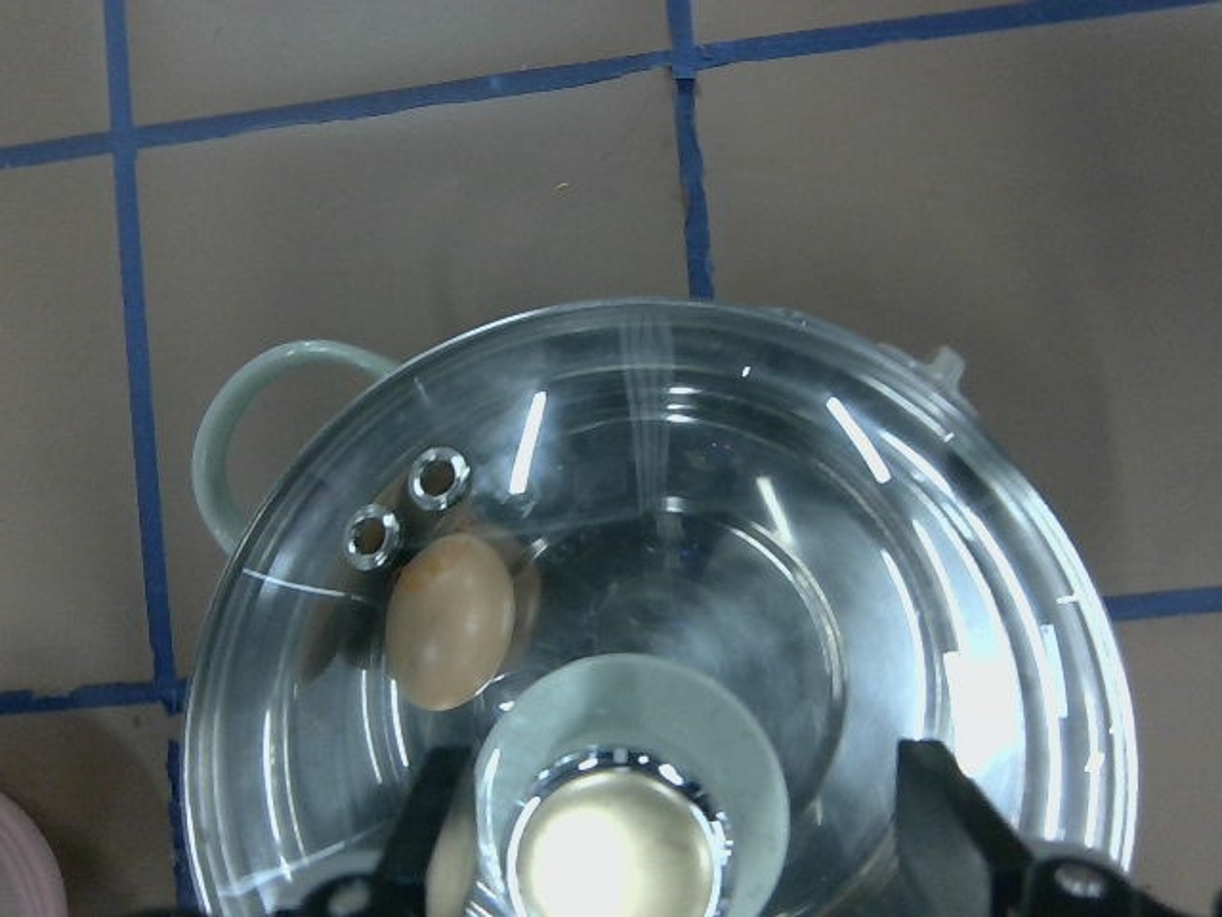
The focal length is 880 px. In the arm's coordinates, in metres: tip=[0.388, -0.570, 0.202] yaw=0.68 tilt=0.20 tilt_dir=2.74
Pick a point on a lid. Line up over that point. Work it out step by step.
Lid: at (905, 621)
Going straight down, the gripper lands at: (684, 762)
Error right in the picture: about 0.070 m
Error up in the picture: about 0.014 m
Picture right, in the arm's axes = (cos(yaw), sin(yaw)) = (cos(0.68), sin(0.68)) = (0.778, 0.629)
Picture up, in the arm's axes = (-sin(yaw), cos(yaw)) = (-0.629, 0.778)
Move = error right * picture right + error up * picture up = 0.070 * (0.778, 0.629) + 0.014 * (-0.629, 0.778) = (0.046, 0.055) m
New position = tip + move = (0.388, -0.570) + (0.046, 0.055) = (0.434, -0.515) m
Distance to move = sqrt(0.046^2 + 0.055^2) = 0.072 m
Lined up before moving (within 0.02 m)? 0.072 >= 0.02, so no
